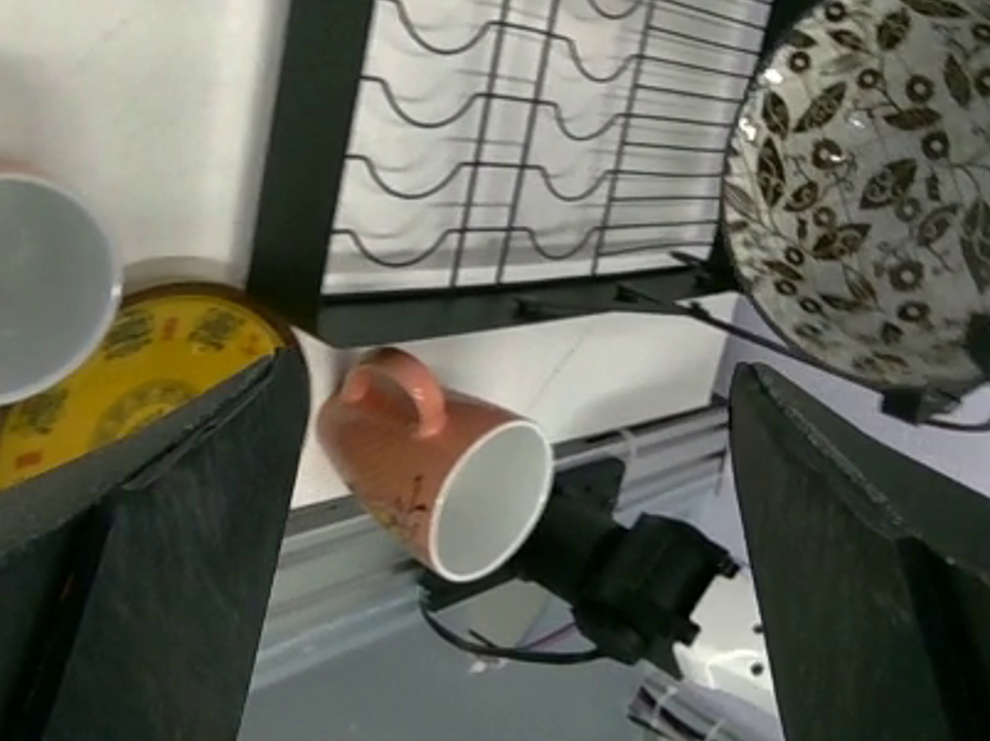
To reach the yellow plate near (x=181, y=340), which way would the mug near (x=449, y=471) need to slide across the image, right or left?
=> Left.
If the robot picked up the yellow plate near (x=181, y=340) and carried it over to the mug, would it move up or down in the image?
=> Down.
